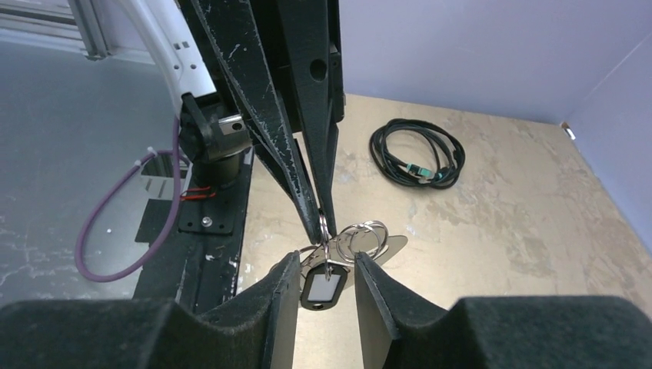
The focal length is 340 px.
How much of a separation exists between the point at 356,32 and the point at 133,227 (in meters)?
0.50

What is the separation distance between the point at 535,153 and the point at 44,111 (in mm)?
901

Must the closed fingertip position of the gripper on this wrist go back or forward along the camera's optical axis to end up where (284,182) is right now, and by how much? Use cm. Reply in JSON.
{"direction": "forward", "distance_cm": 4.2}

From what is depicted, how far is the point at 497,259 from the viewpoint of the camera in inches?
20.31

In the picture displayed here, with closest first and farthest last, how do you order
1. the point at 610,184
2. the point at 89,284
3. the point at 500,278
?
1. the point at 89,284
2. the point at 500,278
3. the point at 610,184

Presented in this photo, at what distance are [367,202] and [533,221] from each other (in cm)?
30.3

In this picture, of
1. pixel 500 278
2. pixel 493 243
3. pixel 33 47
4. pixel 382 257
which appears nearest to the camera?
pixel 382 257

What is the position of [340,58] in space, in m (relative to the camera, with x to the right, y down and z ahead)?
(0.004, -0.071, 0.180)

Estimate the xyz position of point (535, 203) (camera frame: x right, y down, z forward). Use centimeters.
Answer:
(37.6, 2.6, 61.2)

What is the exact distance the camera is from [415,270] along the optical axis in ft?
1.56

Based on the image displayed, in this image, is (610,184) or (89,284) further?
(610,184)

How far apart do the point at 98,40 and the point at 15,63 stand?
0.13 meters

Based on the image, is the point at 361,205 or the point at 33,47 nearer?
the point at 361,205

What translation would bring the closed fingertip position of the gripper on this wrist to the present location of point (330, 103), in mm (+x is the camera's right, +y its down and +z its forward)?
(1, -75, 41)

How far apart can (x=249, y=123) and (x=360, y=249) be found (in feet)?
0.30

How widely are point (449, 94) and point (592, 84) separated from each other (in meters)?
0.33

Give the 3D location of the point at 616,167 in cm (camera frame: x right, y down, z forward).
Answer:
(59.7, -4.6, 69.4)

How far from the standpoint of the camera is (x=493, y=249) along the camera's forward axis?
52.7 cm

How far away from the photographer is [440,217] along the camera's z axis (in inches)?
21.42

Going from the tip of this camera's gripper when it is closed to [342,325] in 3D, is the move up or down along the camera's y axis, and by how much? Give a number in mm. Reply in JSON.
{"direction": "down", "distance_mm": 141}

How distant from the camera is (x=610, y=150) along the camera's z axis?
70.8cm

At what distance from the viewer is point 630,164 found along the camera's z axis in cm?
66.4

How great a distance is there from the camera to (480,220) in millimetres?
558

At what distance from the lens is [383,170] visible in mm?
575

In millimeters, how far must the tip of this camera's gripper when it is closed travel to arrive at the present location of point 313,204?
25

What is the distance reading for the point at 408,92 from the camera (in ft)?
2.42
